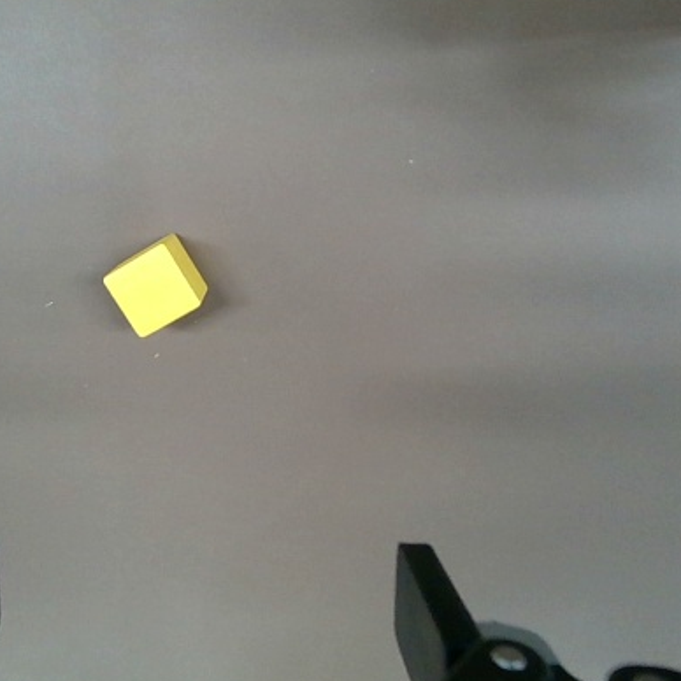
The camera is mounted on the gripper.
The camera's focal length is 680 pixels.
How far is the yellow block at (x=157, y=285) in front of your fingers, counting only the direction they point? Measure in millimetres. 294
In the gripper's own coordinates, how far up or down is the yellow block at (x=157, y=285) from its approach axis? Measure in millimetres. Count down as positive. -45
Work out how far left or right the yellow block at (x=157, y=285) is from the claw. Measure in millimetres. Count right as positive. -47
